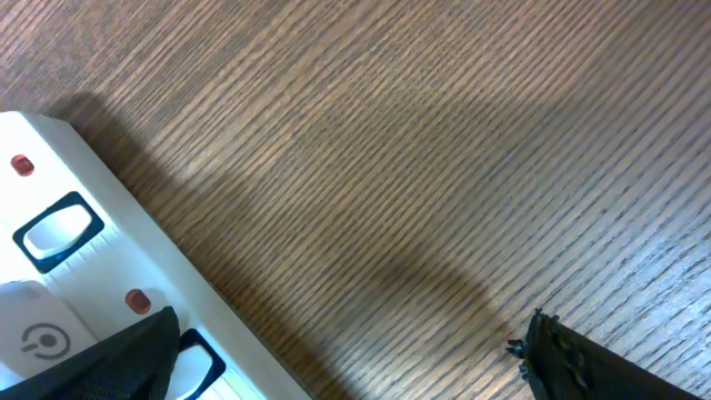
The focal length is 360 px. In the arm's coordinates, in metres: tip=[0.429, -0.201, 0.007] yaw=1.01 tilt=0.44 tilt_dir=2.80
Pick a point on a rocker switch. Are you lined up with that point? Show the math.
Rocker switch: pixel (58, 231)
Where the gripper would land: (358, 309)
Error right in the image ≈ -0.084 m
Error up in the image ≈ 0.025 m
Image right, in the arm's axes = (cos(yaw), sin(yaw)) = (cos(1.01), sin(1.01)) = (0.532, 0.847)
Image up, in the arm's axes = (-sin(yaw), cos(yaw)) = (-0.847, 0.532)
Move = error right × image right + error up × image up = -0.084 × (0.532, 0.847) + 0.025 × (-0.847, 0.532) = (-0.066, -0.058) m
Goal = tip + move = (0.429, -0.201) + (-0.066, -0.058) = (0.363, -0.259) m
Distance to move = √((-0.066)² + (-0.058)²) = 0.088 m
Lined up (within 0.02 m)? 0.088 ≥ 0.02, so no
